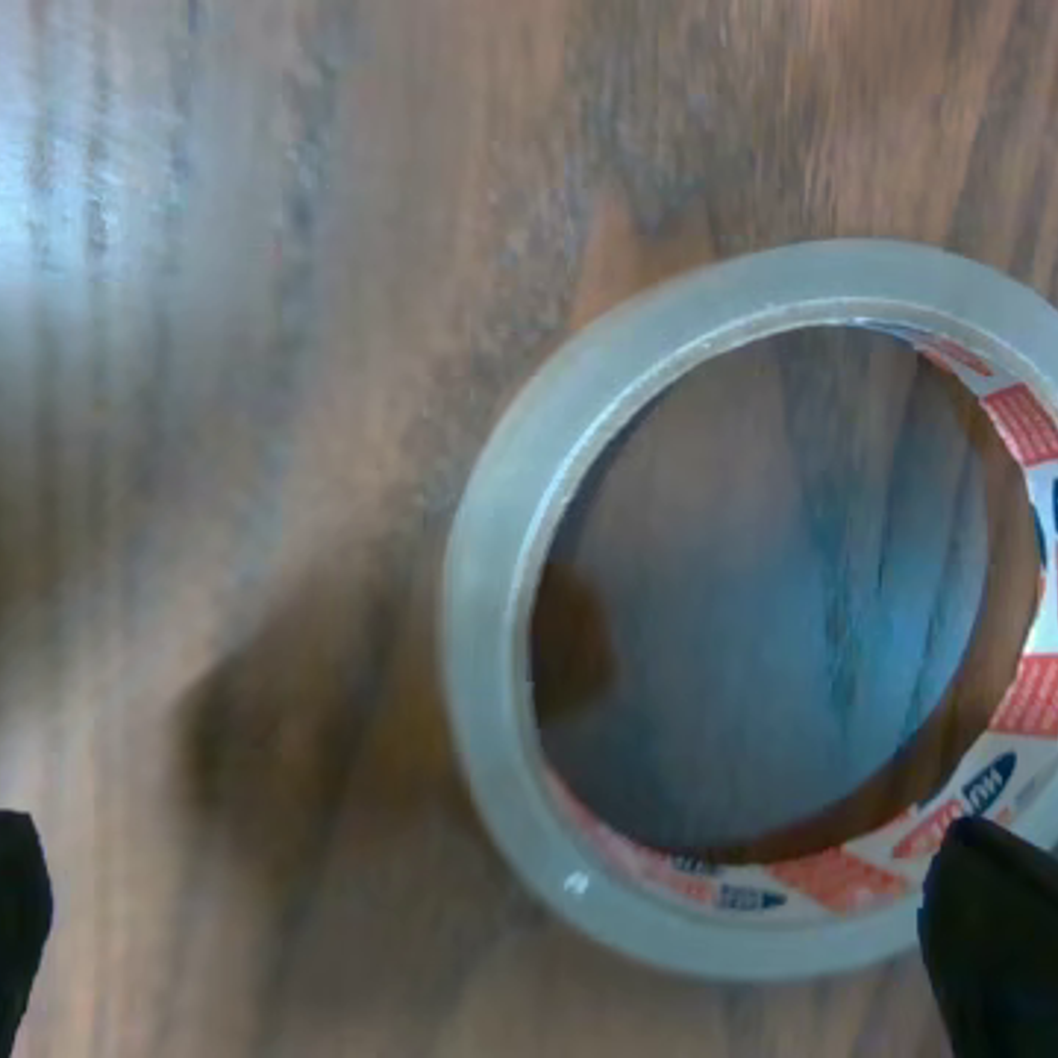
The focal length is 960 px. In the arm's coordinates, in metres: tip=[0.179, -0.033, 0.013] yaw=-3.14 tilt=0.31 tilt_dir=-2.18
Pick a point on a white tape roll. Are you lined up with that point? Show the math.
White tape roll: at (806, 915)
Spot straight below the gripper: (428, 743)
Error right in the image ≈ 0.048 m
Error up in the image ≈ -0.022 m
Image right, in the arm's axes = (cos(yaw), sin(yaw)) = (cos(-3.14), sin(-3.14)) = (-1.000, -0.002)
Image up, in the arm's axes = (-sin(yaw), cos(yaw)) = (0.002, -1.000)
Move = error right × image right + error up × image up = 0.048 × (-1.000, -0.002) + (-0.022) × (0.002, -1.000) = (-0.048, 0.022) m
Goal = tip + move = (0.179, -0.033) + (-0.048, 0.022) = (0.131, -0.011) m
Length of the move = √((-0.048)² + 0.022²) = 0.053 m
Lined up (within 0.02 m)? 0.053 ≥ 0.02, so no
